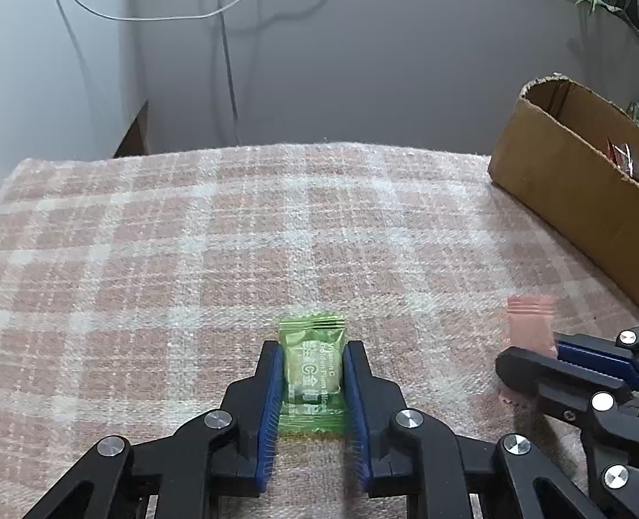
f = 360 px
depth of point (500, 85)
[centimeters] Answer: 57.5
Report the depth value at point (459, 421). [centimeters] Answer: 11.3
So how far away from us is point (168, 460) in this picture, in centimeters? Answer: 6.1
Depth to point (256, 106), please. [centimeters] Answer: 57.5
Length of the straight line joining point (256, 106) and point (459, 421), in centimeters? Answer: 58.8
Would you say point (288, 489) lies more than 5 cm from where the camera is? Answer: Yes.
